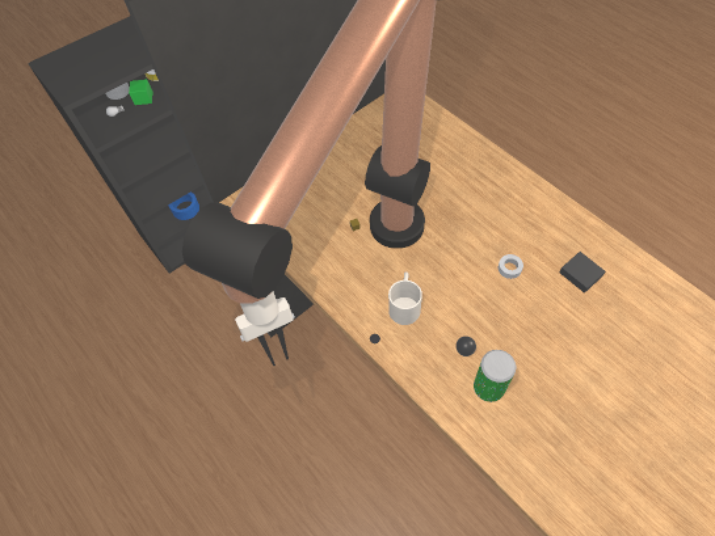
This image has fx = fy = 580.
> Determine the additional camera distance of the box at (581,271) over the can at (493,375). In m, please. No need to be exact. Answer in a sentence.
The box at (581,271) sits 0.2 m further back.
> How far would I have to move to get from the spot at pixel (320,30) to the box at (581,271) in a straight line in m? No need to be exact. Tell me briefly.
approx 0.8 m
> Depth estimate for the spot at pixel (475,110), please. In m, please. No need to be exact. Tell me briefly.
Looks like 2.7 m.
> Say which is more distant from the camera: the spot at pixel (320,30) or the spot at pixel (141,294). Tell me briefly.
Probably the spot at pixel (141,294).
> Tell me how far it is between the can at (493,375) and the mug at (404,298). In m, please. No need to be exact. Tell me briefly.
approx 0.3 m
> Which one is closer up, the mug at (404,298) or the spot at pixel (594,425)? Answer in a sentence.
The nearer one is the spot at pixel (594,425).
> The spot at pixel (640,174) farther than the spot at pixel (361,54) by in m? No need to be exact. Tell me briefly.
By about 1.6 m.
